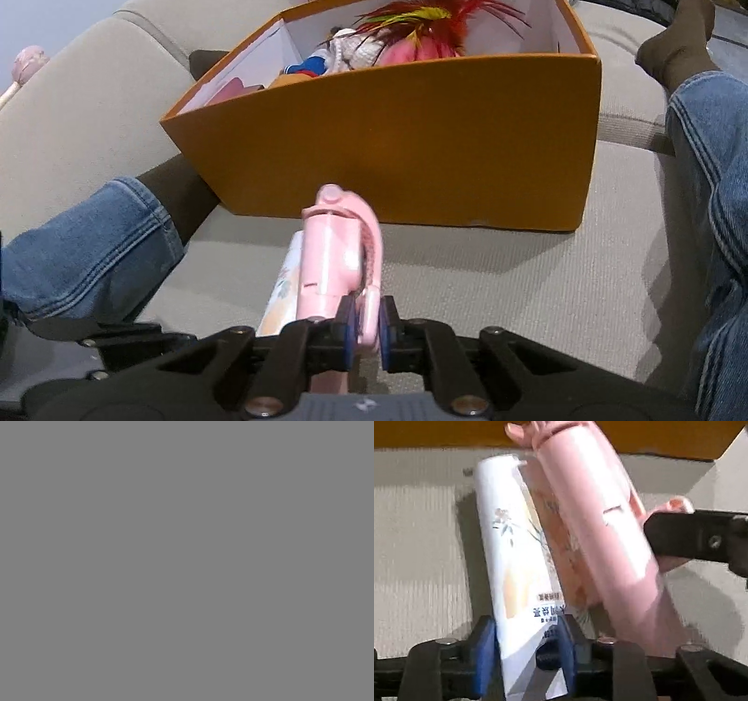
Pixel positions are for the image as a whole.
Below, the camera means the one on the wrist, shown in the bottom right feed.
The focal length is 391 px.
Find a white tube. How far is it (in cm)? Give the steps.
Pixel: (515, 560)
Opposite edges: (489, 584), (555, 575)
Size in pixels = sqrt((555 - 489)**2 + (584 - 575)**2) = 67 px
Physical size ~ 2.8 cm
Distance = focal length * physical size / size in pixels = 391 * 2.8 / 67 = 16.3 cm
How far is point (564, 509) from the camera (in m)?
0.171
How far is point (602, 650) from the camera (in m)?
0.104
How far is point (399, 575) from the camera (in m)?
0.178
